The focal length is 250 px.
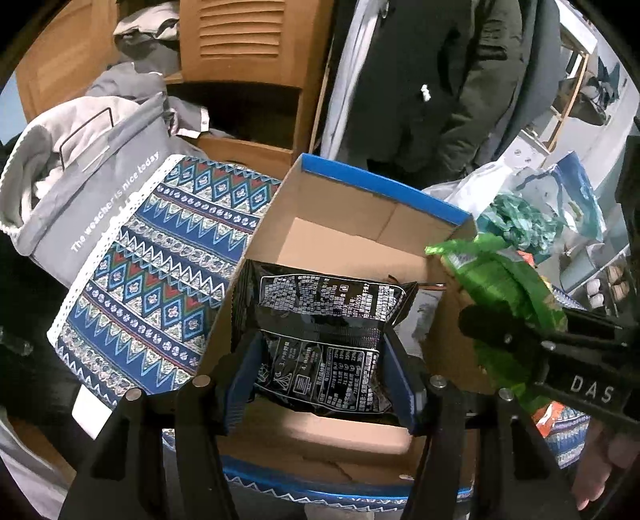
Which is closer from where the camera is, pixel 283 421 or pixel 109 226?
pixel 283 421

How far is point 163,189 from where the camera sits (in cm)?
33.4

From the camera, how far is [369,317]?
111 millimetres

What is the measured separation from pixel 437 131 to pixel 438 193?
0.477ft

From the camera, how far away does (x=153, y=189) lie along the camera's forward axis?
328 mm

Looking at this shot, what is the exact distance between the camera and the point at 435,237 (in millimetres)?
308

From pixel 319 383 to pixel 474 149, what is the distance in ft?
1.837

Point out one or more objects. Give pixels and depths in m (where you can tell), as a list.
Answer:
- grey fabric basket (92, 184)
- blue patterned cloth (160, 272): 0.282 m
- black snack bag (320, 320): 0.115 m

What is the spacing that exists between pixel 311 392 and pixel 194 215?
12.78 inches

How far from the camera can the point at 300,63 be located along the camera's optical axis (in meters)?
0.427

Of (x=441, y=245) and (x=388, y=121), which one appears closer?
(x=441, y=245)

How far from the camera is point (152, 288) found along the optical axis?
269 millimetres

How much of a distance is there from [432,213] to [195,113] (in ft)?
2.593

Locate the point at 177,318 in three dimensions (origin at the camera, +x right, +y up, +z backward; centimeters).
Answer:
(-17.5, -6.1, -26.2)

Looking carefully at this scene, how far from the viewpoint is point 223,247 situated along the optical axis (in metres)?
0.319

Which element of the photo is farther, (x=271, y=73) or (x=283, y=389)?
(x=271, y=73)

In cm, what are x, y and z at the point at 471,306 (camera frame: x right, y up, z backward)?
(8.8, -2.1, -12.1)

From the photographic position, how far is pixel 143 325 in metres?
0.245
